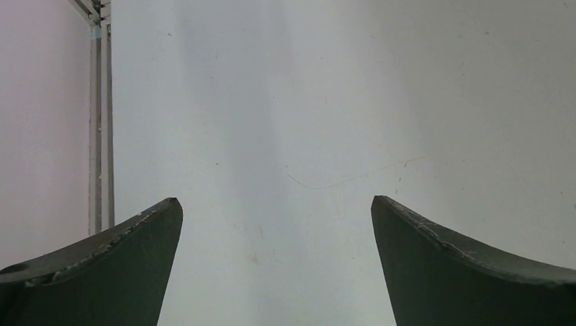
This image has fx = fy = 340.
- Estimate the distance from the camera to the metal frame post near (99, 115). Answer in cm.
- The estimated depth of the metal frame post near (99, 115) from the camera is 50.5 cm.
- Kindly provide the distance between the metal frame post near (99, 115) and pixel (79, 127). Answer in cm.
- Straight-line distance, the metal frame post near (99, 115) to pixel (79, 127): 3.3 cm.
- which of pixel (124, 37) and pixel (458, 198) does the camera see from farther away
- Comparing pixel (458, 198) and pixel (124, 37), the more distant object is pixel (124, 37).
